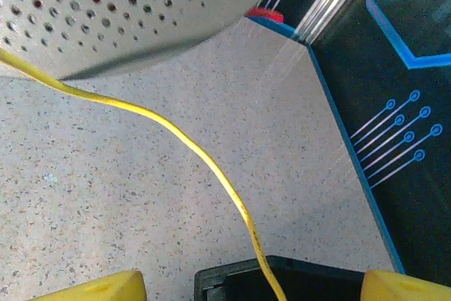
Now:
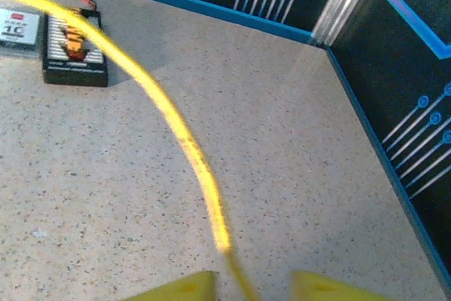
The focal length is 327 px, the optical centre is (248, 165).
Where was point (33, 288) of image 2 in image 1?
[47, 226]
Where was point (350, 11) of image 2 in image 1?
[333, 14]
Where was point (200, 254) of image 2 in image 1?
[196, 213]
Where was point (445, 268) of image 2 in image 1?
[395, 248]
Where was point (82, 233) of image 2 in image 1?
[90, 182]
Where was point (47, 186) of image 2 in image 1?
[56, 136]
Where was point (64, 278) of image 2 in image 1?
[75, 220]
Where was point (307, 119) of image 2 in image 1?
[289, 107]
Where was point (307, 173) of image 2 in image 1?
[288, 155]
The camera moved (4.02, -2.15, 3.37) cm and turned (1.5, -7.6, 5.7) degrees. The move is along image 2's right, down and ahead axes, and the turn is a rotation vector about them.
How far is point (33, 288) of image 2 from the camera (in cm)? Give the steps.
In image 1: (47, 226)
Lens distortion: small
Without the rotation = (47, 226) rotated by (-1.5, 7.6, -5.7) degrees = (108, 247)
Shift in x = 108 − 33 = 75 px
Pixels from centre = 108 − 248 = -140 px
Depth = (focal length × move right − pixels from centre × move ahead) ÷ shift = (327 × 4.02 − (-140) × 3.37) ÷ 75 = (1314.54 − (-471.8)) ÷ 75 = 1786.34 ÷ 75 = 23.8 cm
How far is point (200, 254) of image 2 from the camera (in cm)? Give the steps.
In image 1: (196, 213)
Lens distortion: small
Without the rotation = (196, 213) rotated by (-1.5, 7.6, -5.7) degrees = (245, 224)
Shift in x = 245 − 200 = 45 px
Pixels from centre = 245 − 248 = -3 px
Depth = (focal length × move right − pixels from centre × move ahead) ÷ shift = (327 × 4.02 − (-3) × 3.37) ÷ 45 = (1314.54 − (-10.11)) ÷ 45 = 1324.65 ÷ 45 = 29.4 cm
